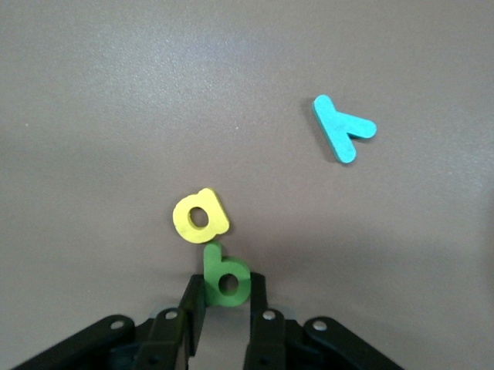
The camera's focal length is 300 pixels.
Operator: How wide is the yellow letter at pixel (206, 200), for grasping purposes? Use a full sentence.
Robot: Measured across, the yellow letter at pixel (206, 200) comes to 2.6 centimeters.
